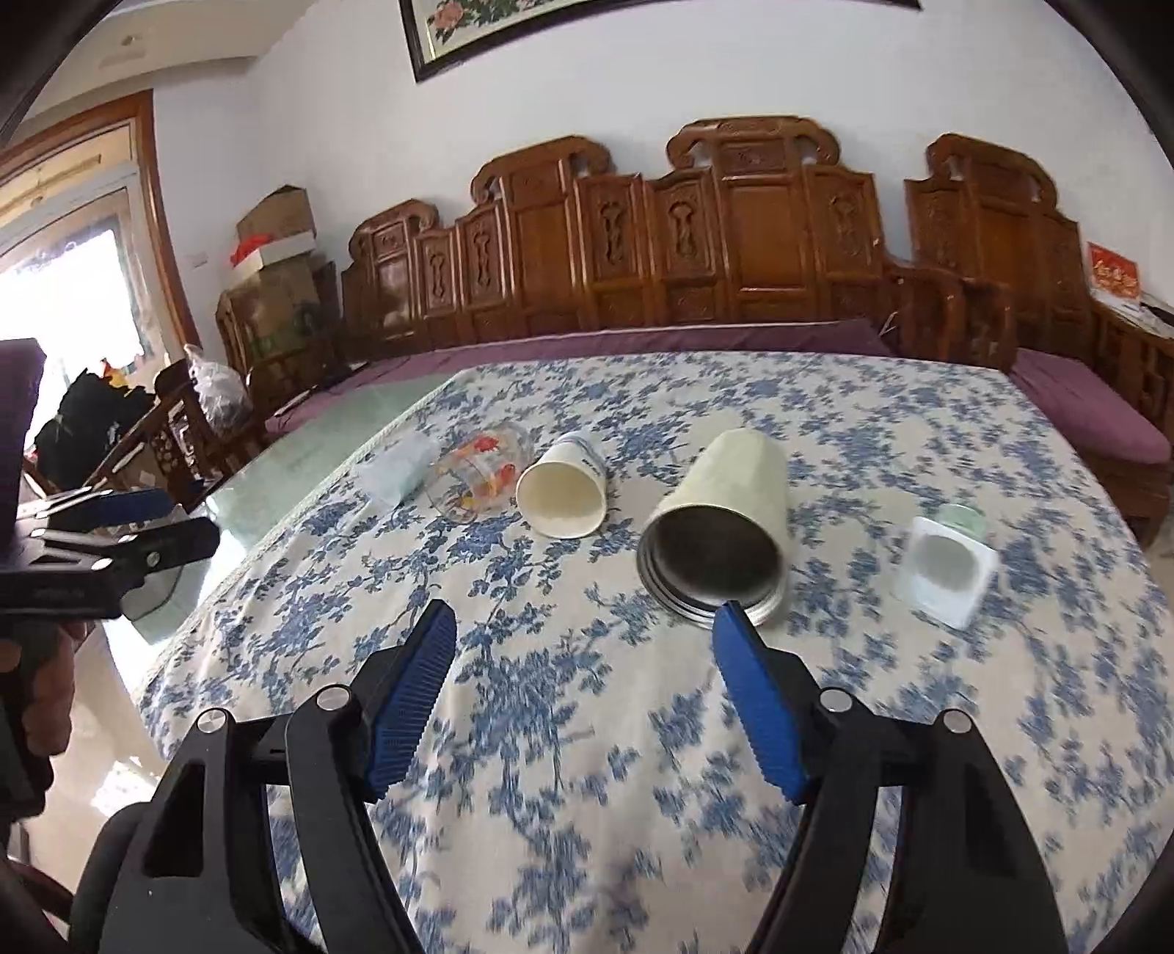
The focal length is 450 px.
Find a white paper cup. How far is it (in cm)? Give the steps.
Location: (564, 485)
Opposite edges: (517, 485), (606, 485)
Span in the image = 606 - 517 = 89 px
True span ≈ 7.0 cm
Distance = focal length × true span / span in the image = 450 × 7.0 / 89 = 35.4 cm
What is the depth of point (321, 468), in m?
0.624
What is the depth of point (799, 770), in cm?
5.5
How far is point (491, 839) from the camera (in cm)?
17.7
